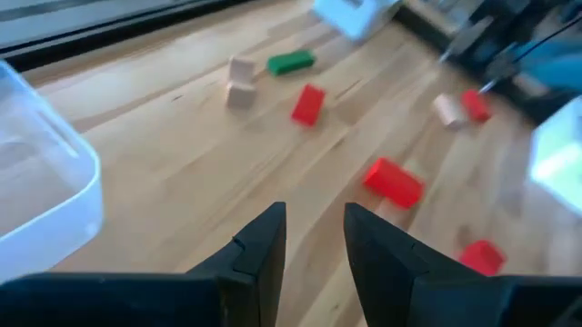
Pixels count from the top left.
**Question:** Would a robot that believes the green bar block at (284, 64) is further right than the red cube at (388, 180) in this view be mistaken?
**Answer:** Yes

**Question:** Measuring each object's horizontal distance from the right edge of the image, which is closer, the green bar block at (284, 64) or the red cube at (388, 180)?
**Answer:** The red cube

